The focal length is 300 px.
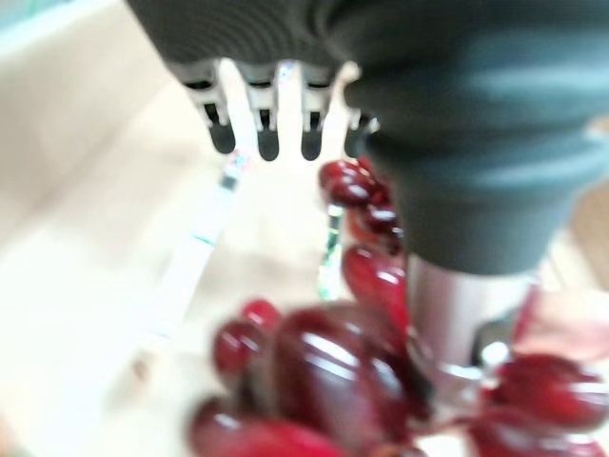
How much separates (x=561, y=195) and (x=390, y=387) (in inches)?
2.65

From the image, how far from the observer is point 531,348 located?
0.125 meters

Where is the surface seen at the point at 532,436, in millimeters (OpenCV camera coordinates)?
(75, 65, 101)

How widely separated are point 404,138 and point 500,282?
4.0 centimetres

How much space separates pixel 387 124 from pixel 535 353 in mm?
111

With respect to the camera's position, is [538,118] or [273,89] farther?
[273,89]

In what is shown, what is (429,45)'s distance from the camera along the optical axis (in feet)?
0.160

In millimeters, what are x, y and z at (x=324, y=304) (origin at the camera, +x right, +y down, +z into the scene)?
(4, 21, 104)

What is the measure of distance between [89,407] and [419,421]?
167 millimetres

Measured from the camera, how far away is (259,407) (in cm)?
9.5

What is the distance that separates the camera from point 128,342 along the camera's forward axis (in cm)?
18.0

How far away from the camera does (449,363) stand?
83mm

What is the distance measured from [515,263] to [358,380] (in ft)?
0.173

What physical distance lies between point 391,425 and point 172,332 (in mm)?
148

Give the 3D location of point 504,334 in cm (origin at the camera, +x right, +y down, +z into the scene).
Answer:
(5.0, 2.3, 7.8)

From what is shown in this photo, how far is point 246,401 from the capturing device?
0.327ft

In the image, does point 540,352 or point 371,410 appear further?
point 540,352

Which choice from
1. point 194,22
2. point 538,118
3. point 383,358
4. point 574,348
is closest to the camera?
point 538,118

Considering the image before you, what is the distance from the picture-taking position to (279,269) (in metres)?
0.223

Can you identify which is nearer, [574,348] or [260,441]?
[260,441]

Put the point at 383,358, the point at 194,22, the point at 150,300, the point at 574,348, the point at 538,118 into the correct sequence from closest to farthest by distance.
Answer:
the point at 538,118
the point at 194,22
the point at 383,358
the point at 574,348
the point at 150,300

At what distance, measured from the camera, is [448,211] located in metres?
0.061

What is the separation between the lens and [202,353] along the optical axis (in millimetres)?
184
